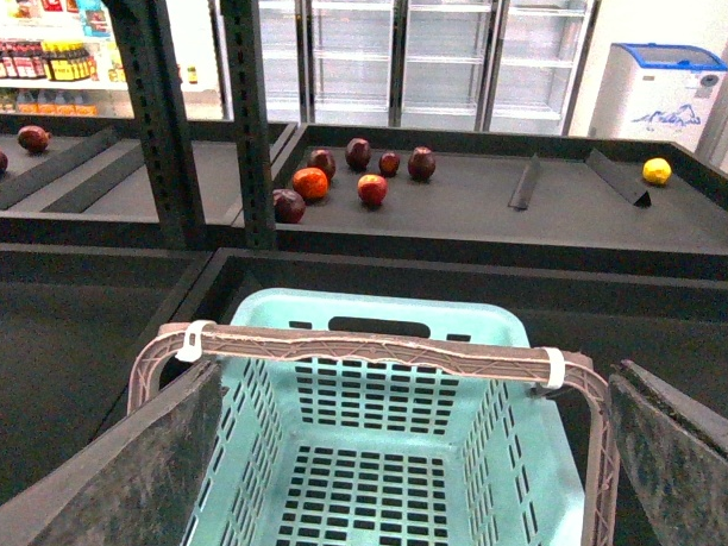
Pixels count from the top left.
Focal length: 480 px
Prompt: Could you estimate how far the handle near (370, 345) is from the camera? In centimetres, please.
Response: approx. 26.9 centimetres

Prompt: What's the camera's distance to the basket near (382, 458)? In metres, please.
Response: approx. 0.553 metres

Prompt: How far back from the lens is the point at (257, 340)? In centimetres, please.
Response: approx. 27.7 centimetres

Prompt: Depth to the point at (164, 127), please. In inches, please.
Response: approx. 28.6 inches

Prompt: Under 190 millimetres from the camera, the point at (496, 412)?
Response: no

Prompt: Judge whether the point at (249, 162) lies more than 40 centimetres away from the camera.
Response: yes

